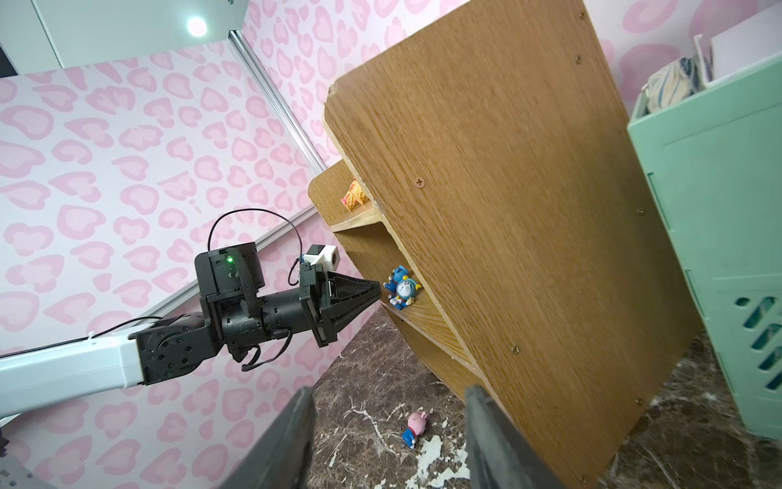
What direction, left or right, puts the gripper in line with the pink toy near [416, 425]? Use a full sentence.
With the gripper as reference, the pink toy near [416, 425] sits to the right.
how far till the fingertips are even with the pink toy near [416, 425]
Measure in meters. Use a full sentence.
The remaining forward travel before the fingers are even with the pink toy near [416, 425] is 0.20 m.
